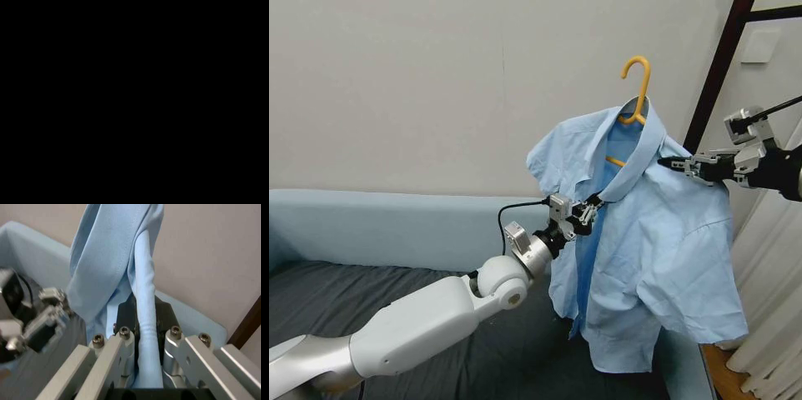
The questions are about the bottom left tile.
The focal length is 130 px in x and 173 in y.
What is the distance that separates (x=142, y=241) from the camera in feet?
0.436

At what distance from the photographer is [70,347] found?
772 millimetres

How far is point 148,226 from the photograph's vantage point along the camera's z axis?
13.8 centimetres

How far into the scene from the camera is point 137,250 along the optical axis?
13.1 cm

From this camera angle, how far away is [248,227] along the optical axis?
0.482 metres

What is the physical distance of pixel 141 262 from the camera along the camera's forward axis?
0.413ft

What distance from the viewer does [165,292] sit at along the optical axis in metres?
0.758
